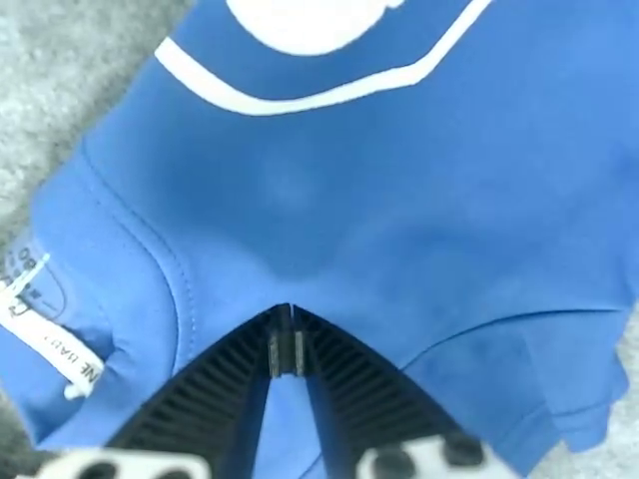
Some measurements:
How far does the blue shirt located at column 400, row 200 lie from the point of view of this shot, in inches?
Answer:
4.9
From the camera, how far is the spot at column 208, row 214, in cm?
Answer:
11.7
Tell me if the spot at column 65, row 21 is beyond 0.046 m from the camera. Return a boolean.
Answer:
True
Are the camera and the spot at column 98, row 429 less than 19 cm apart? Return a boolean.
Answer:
True
